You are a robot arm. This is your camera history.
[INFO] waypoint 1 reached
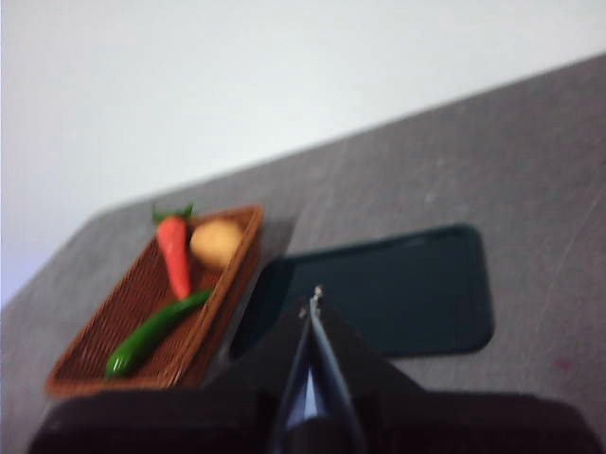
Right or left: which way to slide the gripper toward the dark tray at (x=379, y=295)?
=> right
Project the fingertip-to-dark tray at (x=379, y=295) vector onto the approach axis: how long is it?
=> 11.0 in
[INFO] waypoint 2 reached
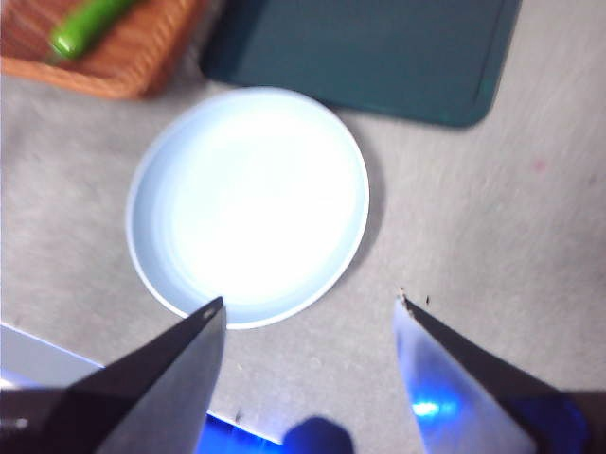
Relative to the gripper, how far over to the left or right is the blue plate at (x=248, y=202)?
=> 2.1 in to the left
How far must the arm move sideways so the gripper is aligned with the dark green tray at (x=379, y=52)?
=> 2.3 in to the right
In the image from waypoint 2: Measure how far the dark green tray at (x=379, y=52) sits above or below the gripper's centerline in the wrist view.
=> 3.1 in up
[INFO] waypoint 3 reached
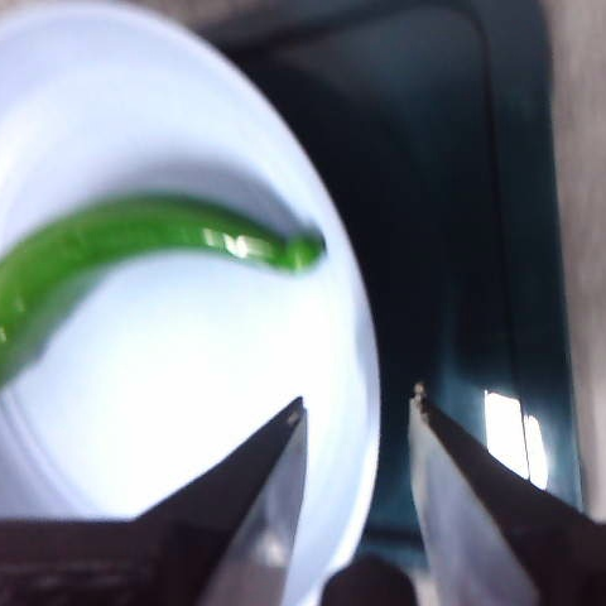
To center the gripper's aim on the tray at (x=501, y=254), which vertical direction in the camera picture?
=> up
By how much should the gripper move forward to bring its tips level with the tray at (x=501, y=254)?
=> 1.2 in
